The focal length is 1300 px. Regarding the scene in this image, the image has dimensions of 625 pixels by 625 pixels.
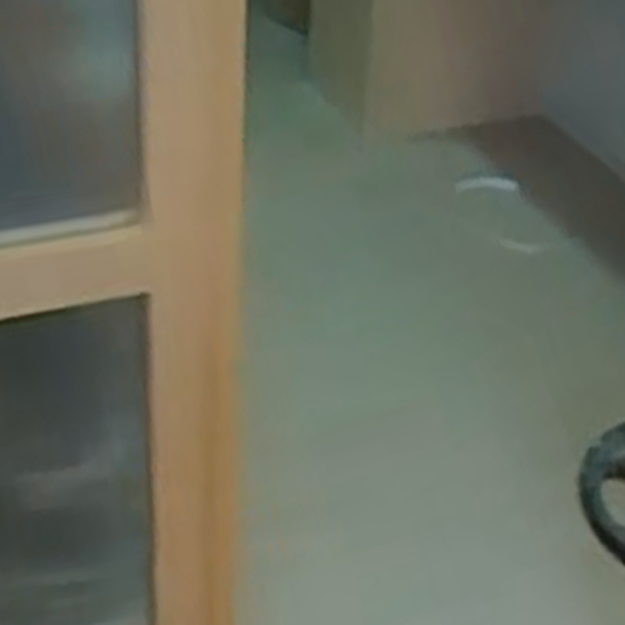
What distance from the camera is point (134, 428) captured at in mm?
1525

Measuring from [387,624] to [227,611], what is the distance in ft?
0.776

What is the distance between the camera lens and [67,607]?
150.9 centimetres

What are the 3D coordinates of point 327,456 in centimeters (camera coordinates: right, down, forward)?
(2.2, 22.1, 203.8)

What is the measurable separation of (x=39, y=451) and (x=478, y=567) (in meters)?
0.709

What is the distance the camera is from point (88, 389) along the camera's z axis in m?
1.428

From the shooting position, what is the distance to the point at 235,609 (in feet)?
5.479

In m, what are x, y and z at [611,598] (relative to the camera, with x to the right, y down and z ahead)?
(0.416, 0.397, 1.863)

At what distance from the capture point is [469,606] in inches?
71.77

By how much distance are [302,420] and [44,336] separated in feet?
2.366

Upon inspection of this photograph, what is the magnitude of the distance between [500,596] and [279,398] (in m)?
0.415

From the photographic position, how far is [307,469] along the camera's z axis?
199.3 cm

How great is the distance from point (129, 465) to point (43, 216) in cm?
57.1

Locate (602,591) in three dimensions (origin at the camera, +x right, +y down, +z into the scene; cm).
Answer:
(40.6, 38.8, 186.5)

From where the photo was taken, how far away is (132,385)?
148.4cm

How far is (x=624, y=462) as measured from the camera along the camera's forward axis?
211.2cm

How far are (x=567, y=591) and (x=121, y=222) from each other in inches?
41.96

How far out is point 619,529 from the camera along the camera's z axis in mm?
2046
